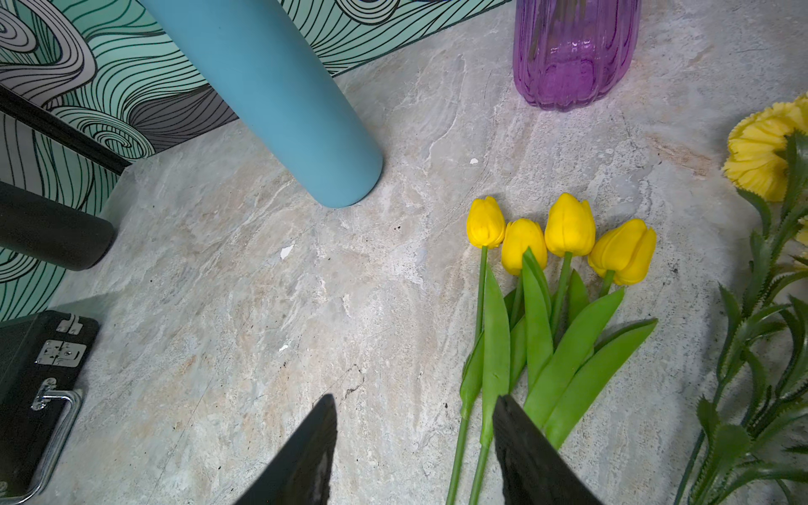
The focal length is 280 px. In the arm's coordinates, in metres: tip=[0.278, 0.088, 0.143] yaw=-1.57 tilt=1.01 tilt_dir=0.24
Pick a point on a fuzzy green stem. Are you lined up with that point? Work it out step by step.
Fuzzy green stem: at (486, 446)
Where the gripper would land if lowered straight down: (480, 415)
Error right in the image: about 0.004 m
Error up in the image: about -0.018 m
Image right, in the arm's axes = (cos(yaw), sin(yaw)) = (cos(-1.57), sin(-1.57)) = (0.001, -1.000)
Image up, in the arm's axes = (-sin(yaw), cos(yaw)) = (1.000, 0.001)
Move = error right * image right + error up * image up = 0.004 * (0.001, -1.000) + (-0.018) * (1.000, 0.001) = (-0.018, -0.004) m
New position = tip + move = (0.278, 0.088) + (-0.018, -0.004) = (0.260, 0.084) m
Distance to move = sqrt((-0.018)^2 + (-0.004)^2) = 0.018 m
Lined up (within 0.02 m)? 0.018 < 0.02, so yes
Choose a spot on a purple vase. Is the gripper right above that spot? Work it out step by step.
Purple vase: at (573, 37)
Where the gripper would land if lowered straight down: (480, 415)
Error right in the image: about 0.118 m
Error up in the image: about 0.264 m
Image right, in the arm's axes = (cos(yaw), sin(yaw)) = (cos(-1.57), sin(-1.57)) = (0.001, -1.000)
Image up, in the arm's axes = (-sin(yaw), cos(yaw)) = (1.000, 0.001)
Move = error right * image right + error up * image up = 0.118 * (0.001, -1.000) + 0.264 * (1.000, 0.001) = (0.264, -0.118) m
New position = tip + move = (0.278, 0.088) + (0.264, -0.118) = (0.542, -0.030) m
Distance to move = sqrt(0.264^2 + (-0.118)^2) = 0.289 m
Lined up (within 0.02 m)? 0.289 >= 0.02, so no
